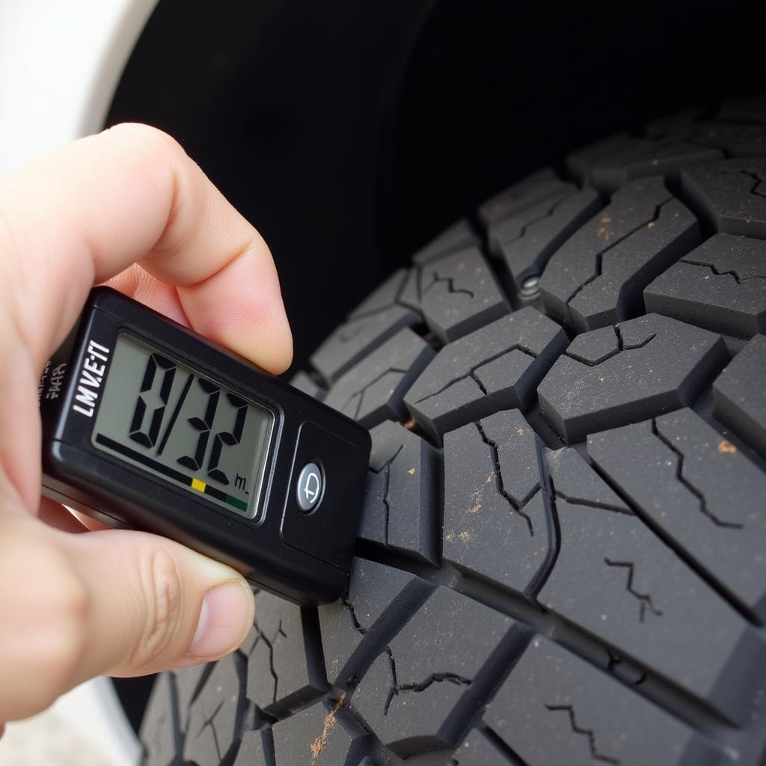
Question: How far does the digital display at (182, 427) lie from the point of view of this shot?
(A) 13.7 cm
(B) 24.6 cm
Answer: (B)

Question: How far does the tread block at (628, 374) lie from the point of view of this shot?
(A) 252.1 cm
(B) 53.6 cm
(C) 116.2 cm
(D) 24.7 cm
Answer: (D)

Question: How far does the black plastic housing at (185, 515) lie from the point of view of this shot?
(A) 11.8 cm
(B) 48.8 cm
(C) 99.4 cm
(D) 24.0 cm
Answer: (D)

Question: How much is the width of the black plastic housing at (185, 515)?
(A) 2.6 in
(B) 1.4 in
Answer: (B)

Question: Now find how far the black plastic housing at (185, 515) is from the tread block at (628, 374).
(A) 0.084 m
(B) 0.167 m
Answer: (A)

